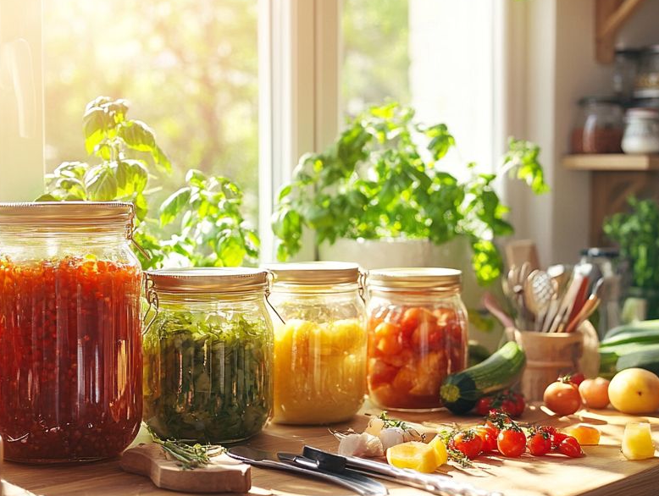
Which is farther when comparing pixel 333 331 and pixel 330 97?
pixel 330 97

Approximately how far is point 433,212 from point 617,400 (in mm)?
472

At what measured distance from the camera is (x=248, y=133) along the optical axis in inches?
76.8

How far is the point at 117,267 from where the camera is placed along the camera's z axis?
119cm

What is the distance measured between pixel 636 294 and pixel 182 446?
1273 millimetres

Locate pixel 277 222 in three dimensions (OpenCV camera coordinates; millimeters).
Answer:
(-84, -42, 1771)

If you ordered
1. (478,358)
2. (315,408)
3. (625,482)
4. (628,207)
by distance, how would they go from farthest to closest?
(628,207)
(478,358)
(315,408)
(625,482)

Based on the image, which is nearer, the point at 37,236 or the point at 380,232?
the point at 37,236

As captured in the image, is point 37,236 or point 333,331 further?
point 333,331

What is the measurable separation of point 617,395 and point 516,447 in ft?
1.01

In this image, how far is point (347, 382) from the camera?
1.41 metres

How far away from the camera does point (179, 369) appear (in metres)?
1.26

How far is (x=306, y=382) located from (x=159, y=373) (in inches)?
8.2

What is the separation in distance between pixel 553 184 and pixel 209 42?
0.77 metres

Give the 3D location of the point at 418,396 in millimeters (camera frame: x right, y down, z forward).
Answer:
(120, 202, 1497)

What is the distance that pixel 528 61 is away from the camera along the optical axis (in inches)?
89.8

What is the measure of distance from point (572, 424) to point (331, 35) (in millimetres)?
843

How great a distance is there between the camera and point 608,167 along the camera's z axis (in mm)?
2190

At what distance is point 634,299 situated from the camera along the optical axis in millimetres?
2164

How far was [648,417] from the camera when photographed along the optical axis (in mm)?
1478

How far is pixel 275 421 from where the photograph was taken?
4.69 feet

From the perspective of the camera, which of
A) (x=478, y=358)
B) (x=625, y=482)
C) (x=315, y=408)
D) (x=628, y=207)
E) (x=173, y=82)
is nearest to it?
(x=625, y=482)

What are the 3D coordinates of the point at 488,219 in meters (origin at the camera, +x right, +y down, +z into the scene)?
(0.27, -0.05, 1.87)
